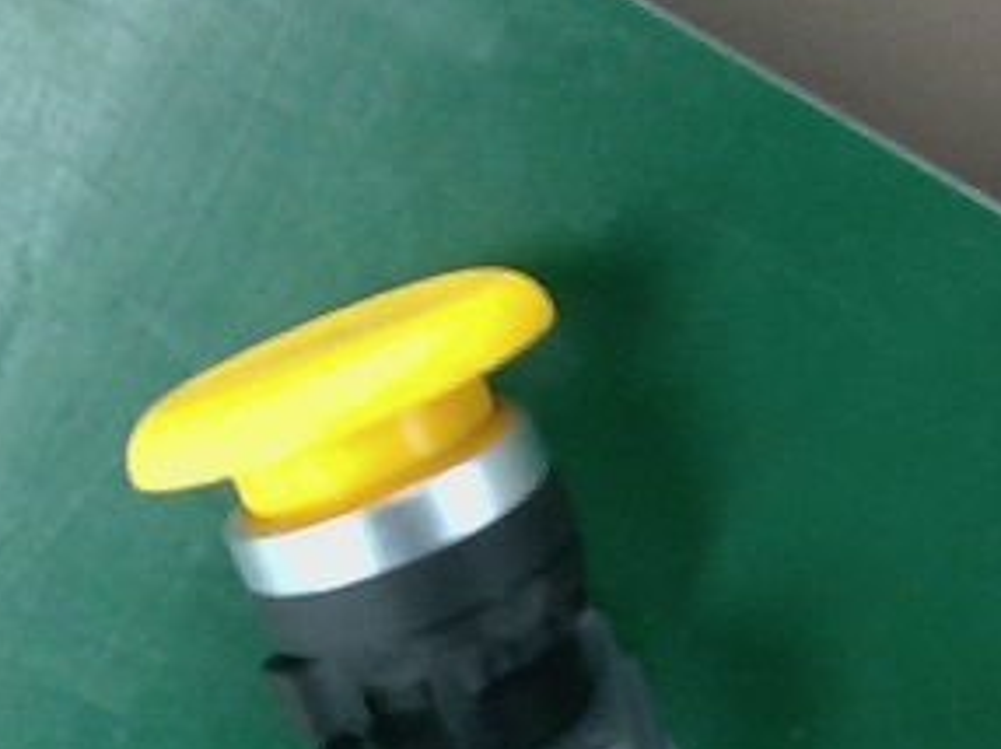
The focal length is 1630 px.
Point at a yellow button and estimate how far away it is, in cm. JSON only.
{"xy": [365, 400], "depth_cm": 13.8}
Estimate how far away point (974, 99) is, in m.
0.23
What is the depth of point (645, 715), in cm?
14.8
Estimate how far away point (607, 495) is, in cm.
16.6
